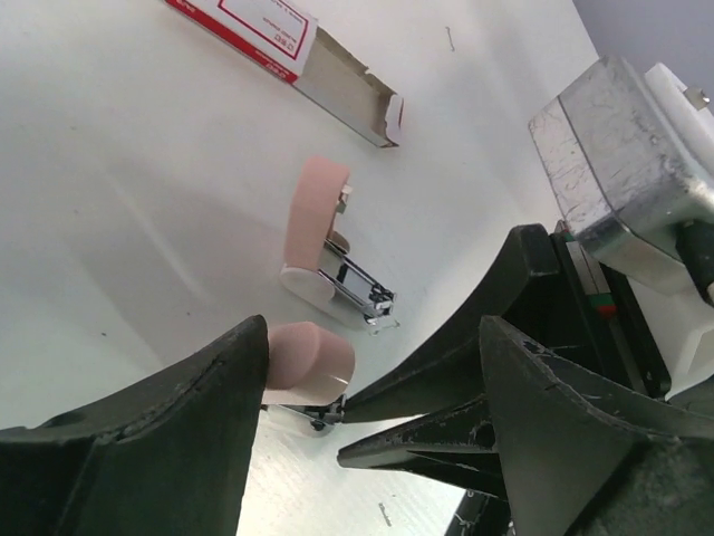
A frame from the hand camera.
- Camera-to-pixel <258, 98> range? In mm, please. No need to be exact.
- Approximately 241 mm
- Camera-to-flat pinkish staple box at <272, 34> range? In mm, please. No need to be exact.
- Approximately 237 mm
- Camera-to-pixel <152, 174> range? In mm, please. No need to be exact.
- Approximately 199 mm
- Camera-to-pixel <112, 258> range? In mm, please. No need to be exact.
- Approximately 182 mm
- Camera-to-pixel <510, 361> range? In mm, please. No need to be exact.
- Approximately 113 mm
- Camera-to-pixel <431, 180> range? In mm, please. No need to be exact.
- Approximately 313 mm
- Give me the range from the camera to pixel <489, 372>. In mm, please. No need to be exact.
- Approximately 135 mm
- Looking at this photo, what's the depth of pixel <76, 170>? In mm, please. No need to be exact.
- Approximately 182 mm
